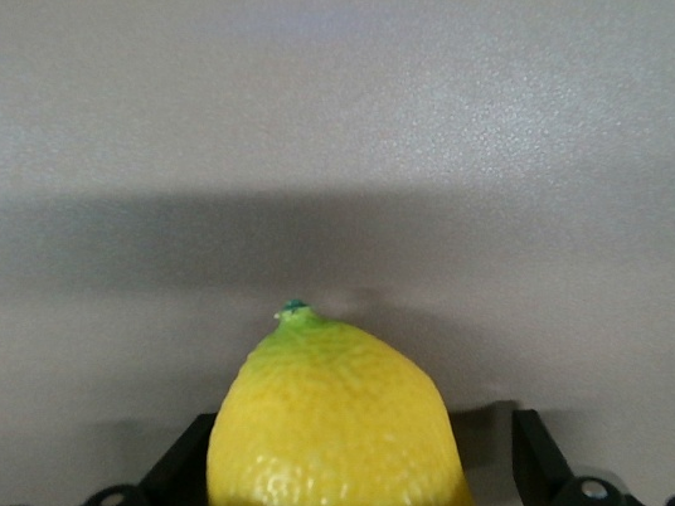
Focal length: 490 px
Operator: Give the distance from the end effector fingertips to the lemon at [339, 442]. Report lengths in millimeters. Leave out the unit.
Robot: 71
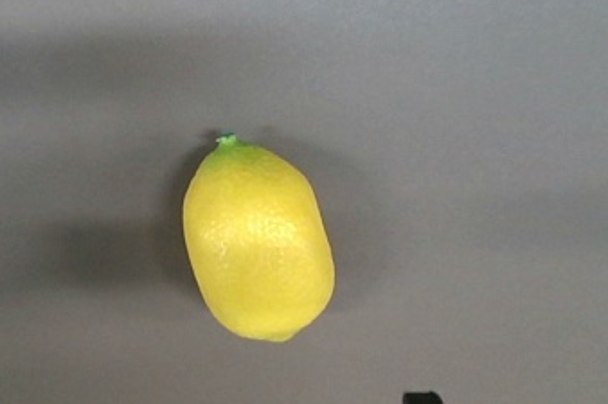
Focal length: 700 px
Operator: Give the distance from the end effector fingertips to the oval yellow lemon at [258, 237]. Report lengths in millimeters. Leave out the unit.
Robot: 115
